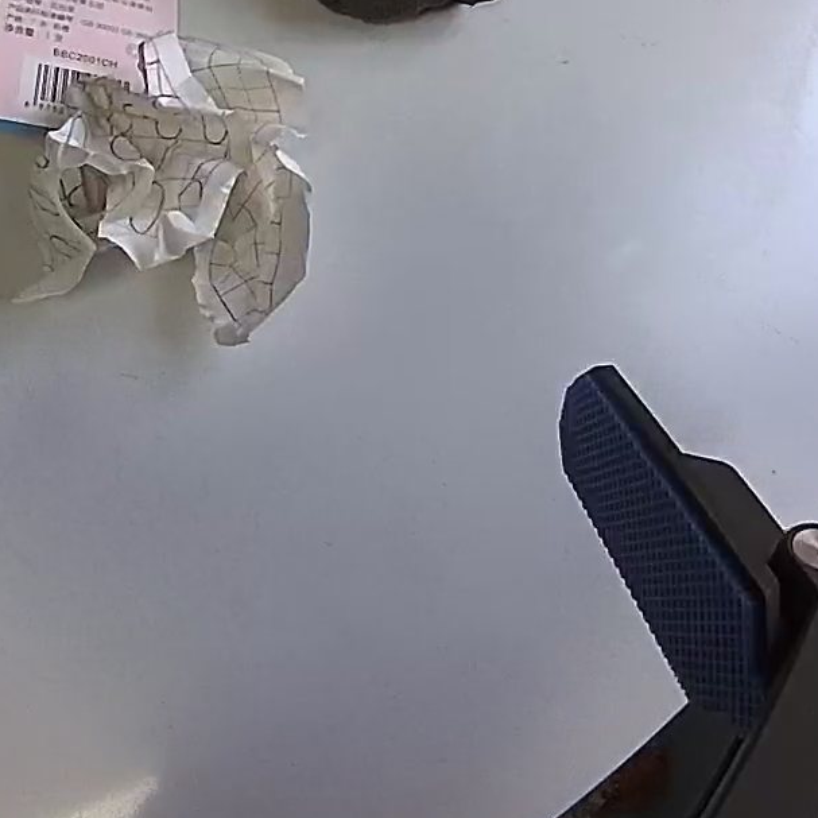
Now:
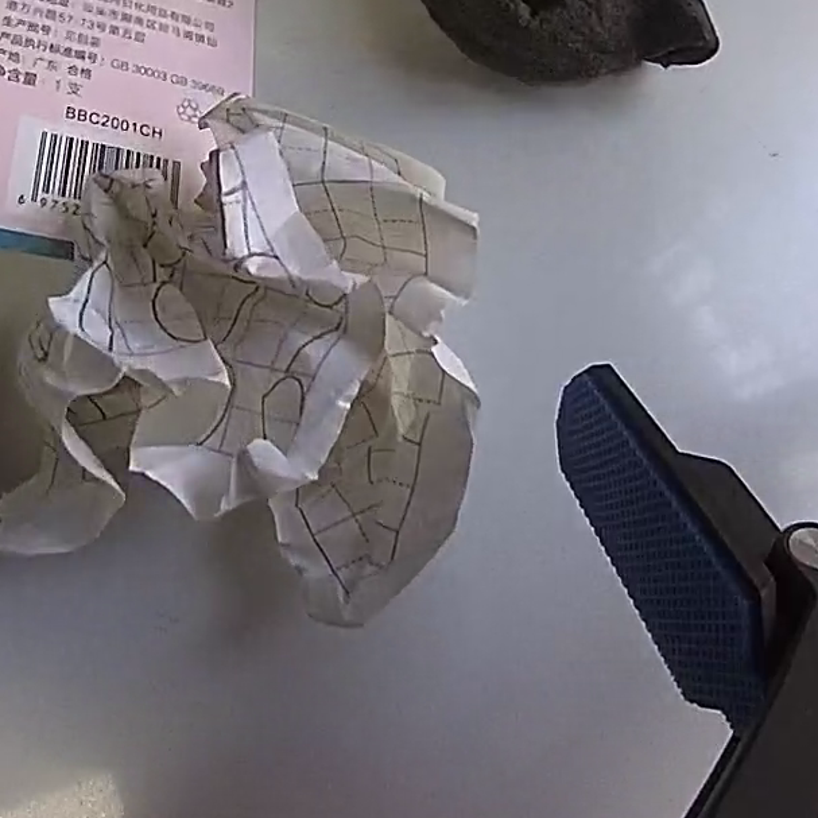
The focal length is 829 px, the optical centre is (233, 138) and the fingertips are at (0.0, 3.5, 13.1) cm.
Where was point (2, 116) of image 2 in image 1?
[12, 56]
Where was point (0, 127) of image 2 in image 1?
[12, 62]
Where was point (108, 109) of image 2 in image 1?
[81, 50]
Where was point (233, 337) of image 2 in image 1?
[162, 165]
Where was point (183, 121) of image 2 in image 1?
[131, 57]
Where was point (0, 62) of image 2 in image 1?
[9, 22]
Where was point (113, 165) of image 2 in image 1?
[86, 83]
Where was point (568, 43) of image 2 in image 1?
out of view
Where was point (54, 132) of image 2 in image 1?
[46, 64]
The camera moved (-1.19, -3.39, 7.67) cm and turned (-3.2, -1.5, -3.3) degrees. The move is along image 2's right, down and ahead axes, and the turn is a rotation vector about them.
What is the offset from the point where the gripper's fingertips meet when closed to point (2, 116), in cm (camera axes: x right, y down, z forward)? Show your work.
Same point in image 1: (12, 56)
Lens distortion: small
Corrected for the turn = (12, 56) rotated by (3.2, 1.5, 3.3) degrees = (40, -2)
Disparity in y = -2 − 116 = -118 px
Pixels from centre = -2 − 138 = -140 px
Depth = (focal length × move down − pixels from centre × move ahead) ÷ disparity = (829 × (-3.39) − (-140) × 7.67) ÷ (-118) = (-2810.31 − (-1073.8)) ÷ (-118) = -1736.51 ÷ (-118) = 14.7 cm
Right of the camera = (x − centre x) × depth ÷ focal length = (2 − 233) × 14.7 ÷ 829 = -4.1 cm
Down from the camera = (y − centre y) × depth ÷ focal length = (116 − 138) × 14.7 ÷ 829 = -0.4 cm
Offset = (right, down, depth) − fingertips = (-4.1, -0.4, 14.7) − (0.0, 3.5, 13.1) = (-4.1, -3.9, 1.6) cm
Between the fingers? no
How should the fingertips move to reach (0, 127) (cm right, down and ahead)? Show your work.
Same point in image 1: (12, 62)
Lens distortion: small
Corrected for the turn = (12, 62) rotated by (3.2, 1.5, 3.3) degrees = (40, 4)
Disparity in y = 4 − 127 = -123 px
Pixels from centre = 4 − 138 = -134 px
Depth = (focal length × move down − pixels from centre × move ahead) ÷ disparity = (829 × (-3.39) − (-134) × 7.67) ÷ (-123) = (-2810.31 − (-1027.78)) ÷ (-123) = -1782.53 ÷ (-123) = 14.5 cm
Right of the camera = (x − centre x) × depth ÷ focal length = (0 − 233) × 14.5 ÷ 829 = -4.1 cm
Down from the camera = (y − centre y) × depth ÷ focal length = (127 − 138) × 14.5 ÷ 829 = -0.2 cm
Offset = (right, down, depth) − fingertips = (-4.1, -0.2, 14.5) − (0.0, 3.5, 13.1) = (-4.1, -3.7, 1.4) cm
Between the fingers? no
